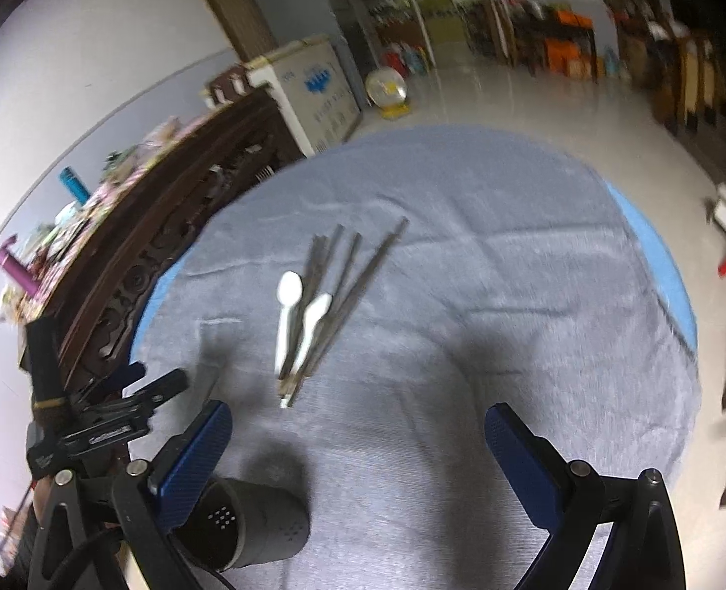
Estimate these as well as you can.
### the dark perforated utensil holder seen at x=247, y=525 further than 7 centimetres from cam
yes

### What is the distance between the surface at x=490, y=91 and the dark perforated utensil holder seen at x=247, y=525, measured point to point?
around 314.7 centimetres

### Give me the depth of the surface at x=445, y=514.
around 18.0 centimetres

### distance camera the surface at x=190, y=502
around 6.7 centimetres

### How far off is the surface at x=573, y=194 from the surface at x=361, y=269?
around 31.5 centimetres

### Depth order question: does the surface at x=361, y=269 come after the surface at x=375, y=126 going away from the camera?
no

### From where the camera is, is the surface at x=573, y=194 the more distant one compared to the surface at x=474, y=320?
yes

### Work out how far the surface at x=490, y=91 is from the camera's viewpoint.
around 217.6 centimetres

